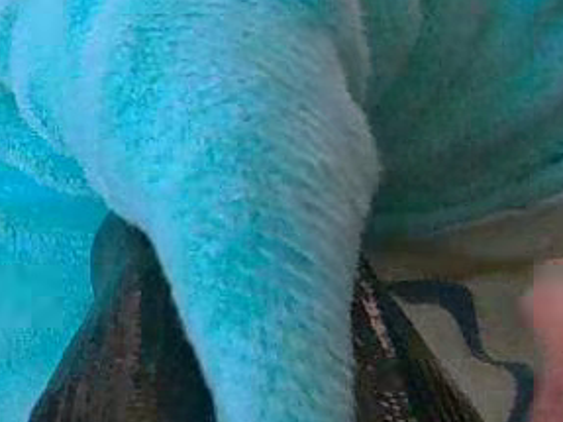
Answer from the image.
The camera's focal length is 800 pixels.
**what's the real distance point (330, 91) to point (328, 144)**
0.5 centimeters

**Could you work out the distance between point (75, 8) and point (171, 332)?**
3.7 centimeters

**Point (224, 368) and point (216, 246): distance?**
0.9 centimeters

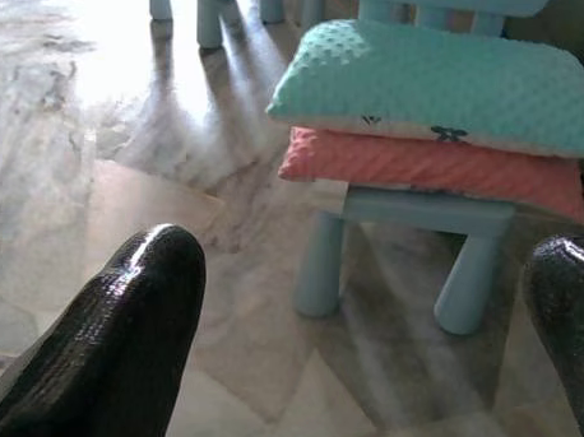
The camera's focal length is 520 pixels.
**what's the real distance point (390, 242) to point (492, 209)**
37.5 centimeters

**Could you work out the distance between point (0, 108) and point (23, 235)?**
48.9 centimeters

**Point (277, 385) and point (79, 268): distance?**
47.0 centimeters

